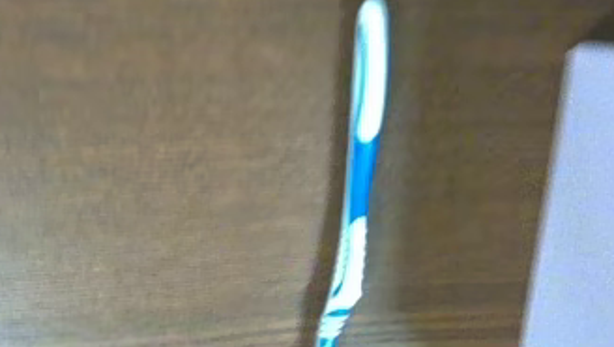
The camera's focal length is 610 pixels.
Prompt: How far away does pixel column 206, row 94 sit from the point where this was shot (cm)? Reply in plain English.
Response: Pixel column 206, row 94 lies at roughly 22.7 cm from the camera.

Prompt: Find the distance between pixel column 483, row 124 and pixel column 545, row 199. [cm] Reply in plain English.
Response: From pixel column 483, row 124 to pixel column 545, row 199 it is 4.0 cm.

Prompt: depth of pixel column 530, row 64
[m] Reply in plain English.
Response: The estimated depth of pixel column 530, row 64 from the camera is 0.237 m.

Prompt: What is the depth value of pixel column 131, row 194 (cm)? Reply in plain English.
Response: From the viewpoint of this photo, pixel column 131, row 194 is 23.4 cm away.

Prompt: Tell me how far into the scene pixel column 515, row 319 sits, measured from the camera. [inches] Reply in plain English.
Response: In camera coordinates, pixel column 515, row 319 has a depth of 10.4 in.

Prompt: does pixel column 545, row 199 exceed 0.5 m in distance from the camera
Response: no

